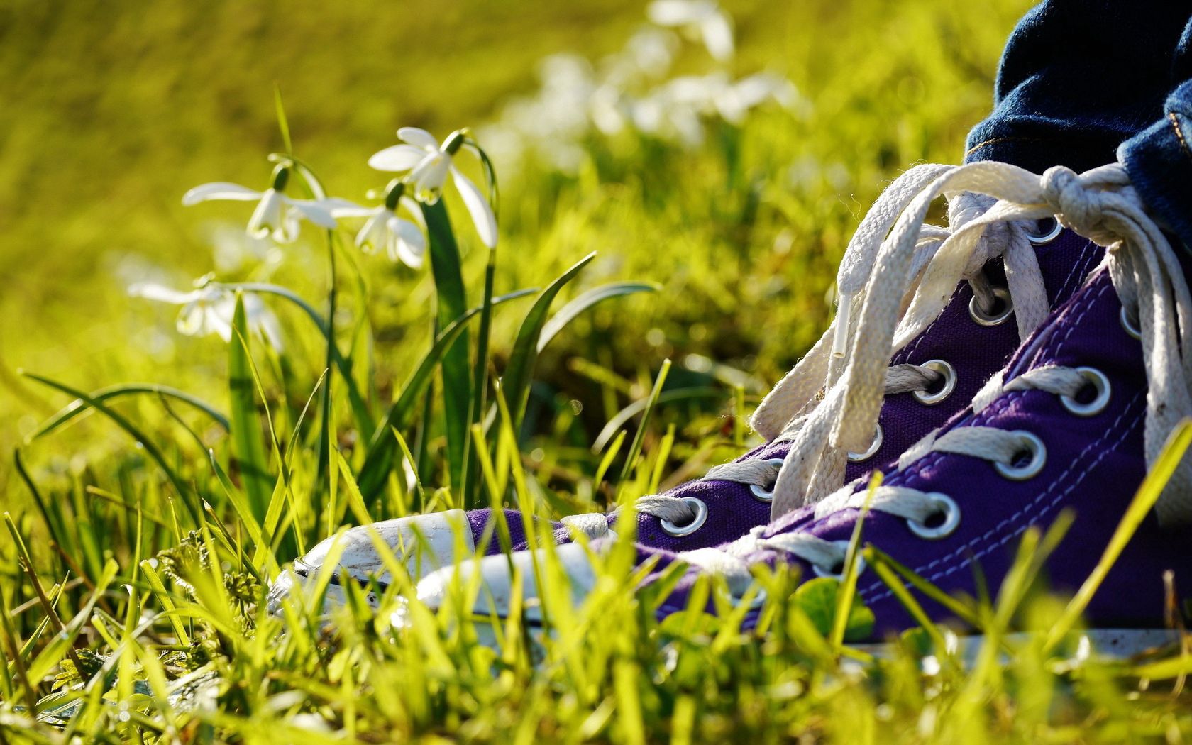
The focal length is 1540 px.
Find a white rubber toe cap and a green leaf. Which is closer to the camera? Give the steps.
White rubber toe cap: at (367, 560), depth: about 36.9 cm
Green leaf: at (459, 347), depth: about 48.6 cm
Comparison: 36.9 < 48.6
Closer to the camera: white rubber toe cap
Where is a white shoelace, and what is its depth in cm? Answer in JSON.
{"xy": [870, 338], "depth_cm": 37.3}
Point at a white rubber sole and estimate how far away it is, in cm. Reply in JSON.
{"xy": [1081, 638], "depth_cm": 33.1}
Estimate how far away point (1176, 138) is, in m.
0.36
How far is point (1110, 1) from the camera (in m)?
0.41
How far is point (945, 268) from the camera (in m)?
0.41
